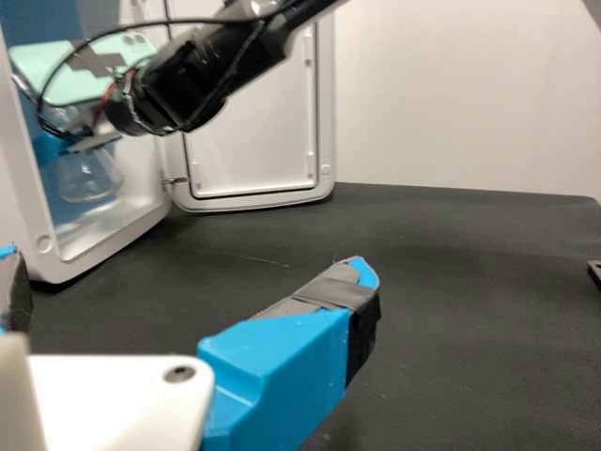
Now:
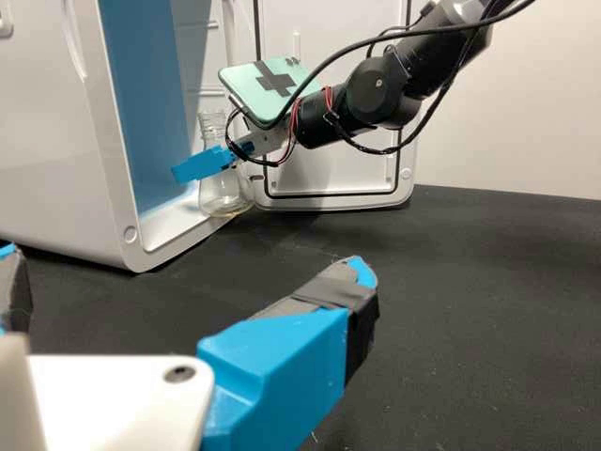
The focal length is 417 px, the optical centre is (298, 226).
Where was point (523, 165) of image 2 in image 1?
[436, 156]
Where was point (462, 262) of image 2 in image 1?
[374, 249]
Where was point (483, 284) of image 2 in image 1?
[390, 268]
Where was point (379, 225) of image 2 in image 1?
[303, 219]
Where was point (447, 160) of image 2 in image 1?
[368, 154]
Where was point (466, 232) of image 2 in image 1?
[382, 221]
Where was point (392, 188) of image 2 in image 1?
[314, 183]
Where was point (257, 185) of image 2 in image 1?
[182, 188]
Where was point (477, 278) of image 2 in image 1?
[385, 263]
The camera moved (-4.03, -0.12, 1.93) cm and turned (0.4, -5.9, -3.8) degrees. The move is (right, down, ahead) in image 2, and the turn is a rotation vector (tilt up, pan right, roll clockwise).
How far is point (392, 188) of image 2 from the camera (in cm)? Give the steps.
Same point in image 1: (314, 183)
Lens distortion: small
Without the rotation = (314, 183) rotated by (-0.4, 5.9, 3.8) degrees = (360, 188)
Shift in x = 360 - 392 = -32 px
Pixels from centre = 360 - 298 = 62 px
Depth = (focal length * move right - pixels from centre * move ahead) / shift = (417 * (-4.03) - 62 * 1.93) / (-32) = (-1680.51 - 119.66) / (-32) = -1800.17 / (-32) = 56.3 cm
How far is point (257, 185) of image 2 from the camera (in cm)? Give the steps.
Same point in image 1: (182, 188)
Lens distortion: small
Without the rotation = (182, 188) rotated by (-0.4, 5.9, 3.8) degrees = (230, 186)
Shift in x = 230 - 257 = -27 px
Pixels from centre = 230 - 298 = -68 px
Depth = (focal length * move right - pixels from centre * move ahead) / shift = (417 * (-4.03) - (-68) * 1.93) / (-27) = (-1680.51 - (-131.24)) / (-27) = -1549.27 / (-27) = 57.4 cm
